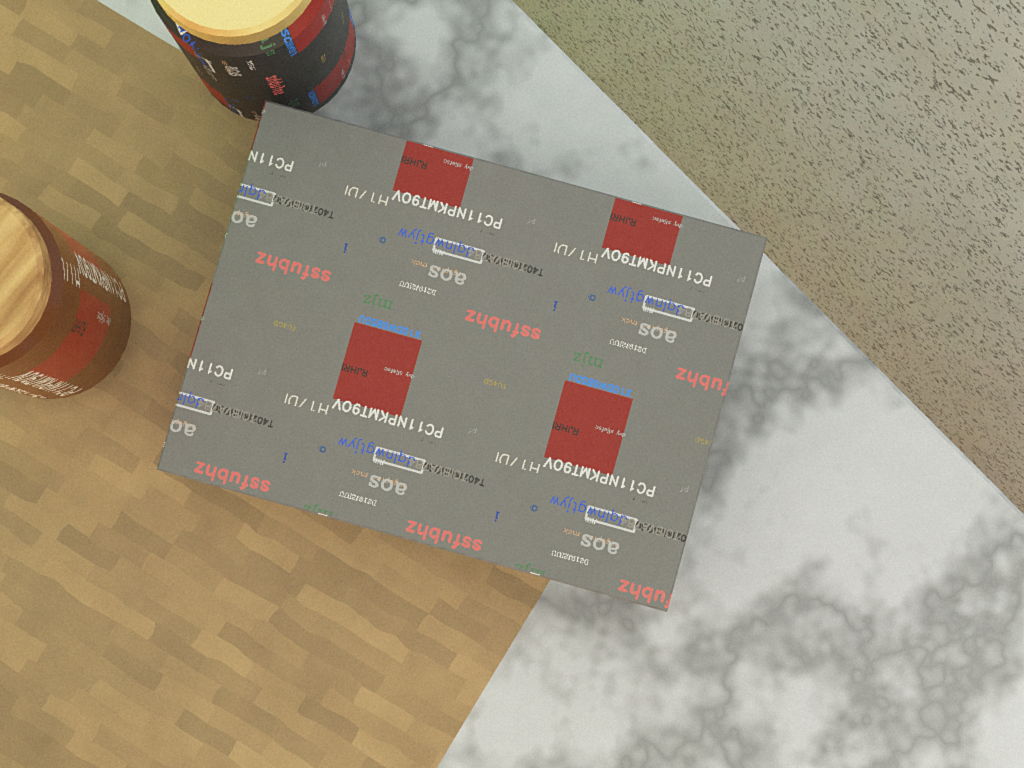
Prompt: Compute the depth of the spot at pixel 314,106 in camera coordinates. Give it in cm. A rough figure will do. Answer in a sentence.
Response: It's roughly 80 cm from the lens.

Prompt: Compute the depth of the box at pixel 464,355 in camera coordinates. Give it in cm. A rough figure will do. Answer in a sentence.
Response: It's roughly 74 cm from the lens.

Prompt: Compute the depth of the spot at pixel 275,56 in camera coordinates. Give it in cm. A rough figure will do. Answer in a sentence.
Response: It's roughly 70 cm from the lens.

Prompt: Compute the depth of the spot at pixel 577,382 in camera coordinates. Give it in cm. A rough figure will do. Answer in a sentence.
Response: It's roughly 74 cm from the lens.

